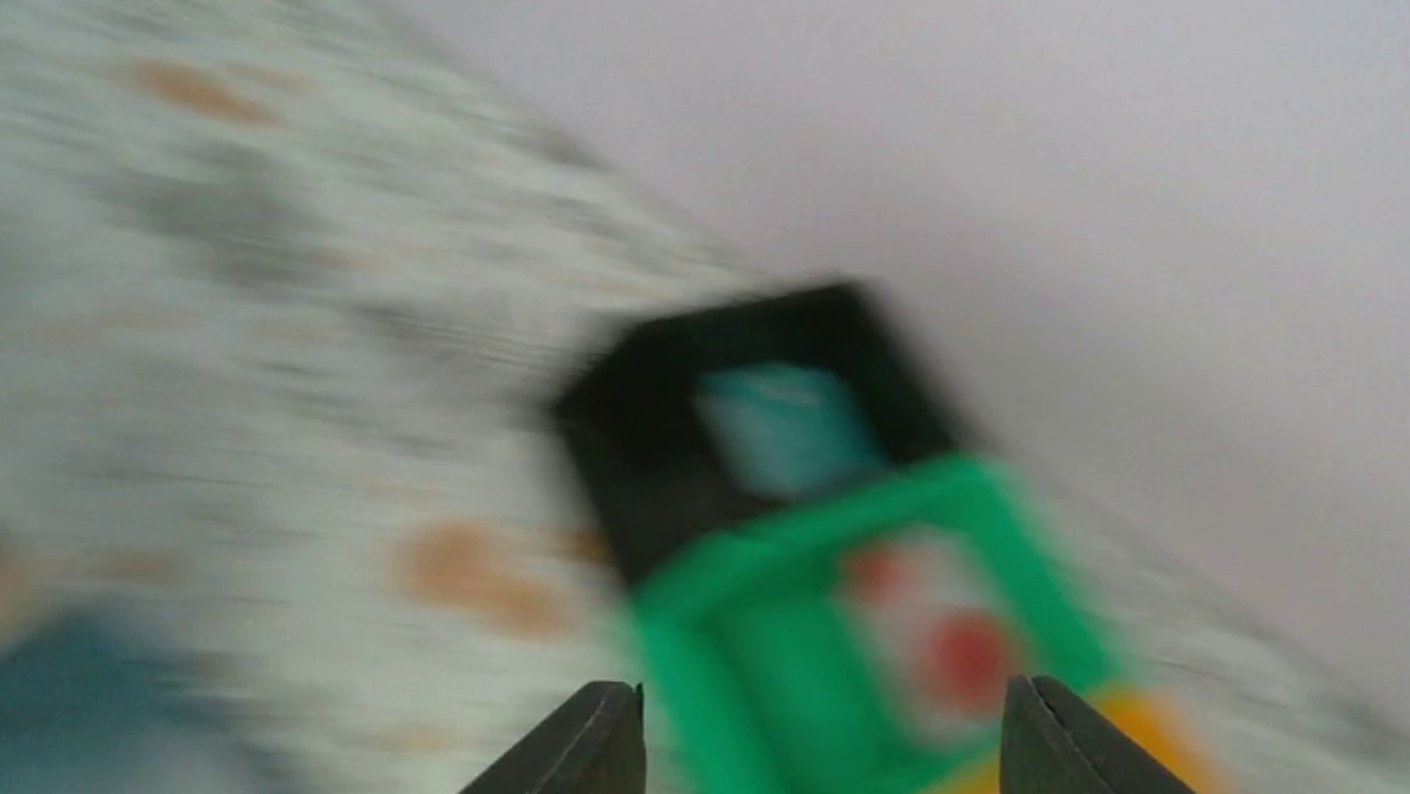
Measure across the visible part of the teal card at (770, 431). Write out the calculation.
Physical span ≈ 7.9 cm
Edges: (719, 450), (854, 401)
Apparent span = sqrt((854 - 719)^2 + (450 - 401)^2) = 144 px
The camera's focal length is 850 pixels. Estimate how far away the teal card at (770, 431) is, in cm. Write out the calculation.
Distance from the camera = focal length * physical span / apparent span = 850 * 7.9 / 144 = 46.6 cm
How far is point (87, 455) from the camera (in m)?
0.365
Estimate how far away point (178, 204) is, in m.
0.455
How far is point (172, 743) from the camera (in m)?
0.313
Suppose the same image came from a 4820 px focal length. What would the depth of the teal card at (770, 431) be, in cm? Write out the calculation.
Distance from the camera = focal length * physical span / apparent span = 4820 * 7.9 / 144 = 264.4 cm
